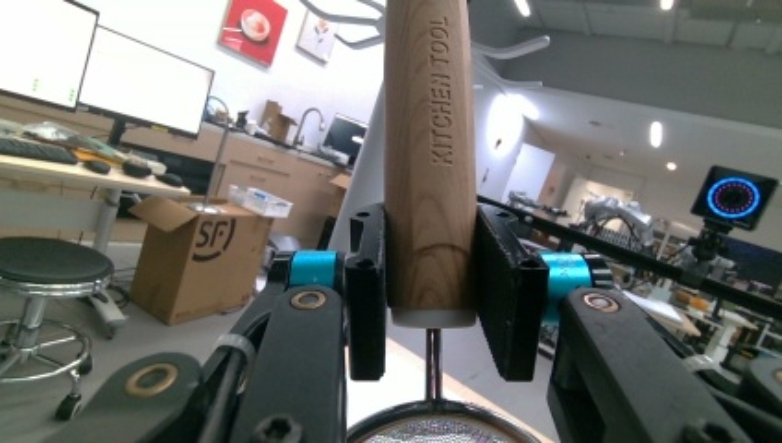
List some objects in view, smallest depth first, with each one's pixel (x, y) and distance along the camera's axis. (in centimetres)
1. black round stool: [37, 270], 102.1 cm
2. black keyboard: [8, 146], 119.4 cm
3. computer monitor: [45, 45], 129.6 cm
4. black computer mouse: [100, 167], 132.3 cm
5. computer monitor: [126, 78], 153.6 cm
6. cardboard box: [192, 264], 172.2 cm
7. red framed picture: [251, 28], 312.4 cm
8. cardboard box: [342, 181], 337.2 cm
9. cardboard box: [277, 124], 340.9 cm
10. computer monitor: [345, 135], 371.9 cm

